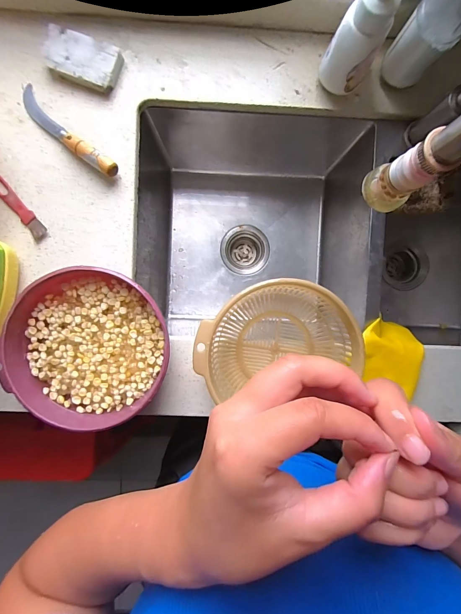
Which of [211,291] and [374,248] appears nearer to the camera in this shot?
[374,248]

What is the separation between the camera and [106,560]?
0.600ft

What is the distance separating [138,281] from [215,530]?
1.343 feet

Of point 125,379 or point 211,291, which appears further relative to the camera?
point 211,291

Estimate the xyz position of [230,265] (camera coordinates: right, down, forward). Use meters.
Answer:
(0.000, -0.094, 0.669)

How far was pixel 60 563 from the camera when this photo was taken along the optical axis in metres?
0.211

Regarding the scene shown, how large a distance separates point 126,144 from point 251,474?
1.559 ft

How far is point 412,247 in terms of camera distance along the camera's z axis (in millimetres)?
670

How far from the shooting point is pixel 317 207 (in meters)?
0.655

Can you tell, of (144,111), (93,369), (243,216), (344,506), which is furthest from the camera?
(243,216)

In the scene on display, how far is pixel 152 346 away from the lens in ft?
1.323

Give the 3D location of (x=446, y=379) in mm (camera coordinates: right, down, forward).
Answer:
(344, 115, 470)

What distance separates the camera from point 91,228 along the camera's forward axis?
443mm

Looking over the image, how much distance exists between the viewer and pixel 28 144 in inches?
17.22

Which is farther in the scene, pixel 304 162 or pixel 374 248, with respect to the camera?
pixel 304 162

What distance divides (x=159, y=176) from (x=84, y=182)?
0.525 feet

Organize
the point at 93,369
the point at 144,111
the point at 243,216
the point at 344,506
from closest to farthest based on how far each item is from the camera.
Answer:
the point at 344,506
the point at 93,369
the point at 144,111
the point at 243,216

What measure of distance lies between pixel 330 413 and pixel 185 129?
0.655 meters

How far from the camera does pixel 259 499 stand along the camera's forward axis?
121 mm

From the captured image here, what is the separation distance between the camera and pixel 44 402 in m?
0.390

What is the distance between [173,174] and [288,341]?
44.5 cm

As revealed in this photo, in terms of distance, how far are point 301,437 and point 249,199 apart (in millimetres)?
609

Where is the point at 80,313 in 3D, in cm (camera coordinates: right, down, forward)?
(-20.3, 0.8, 39.9)
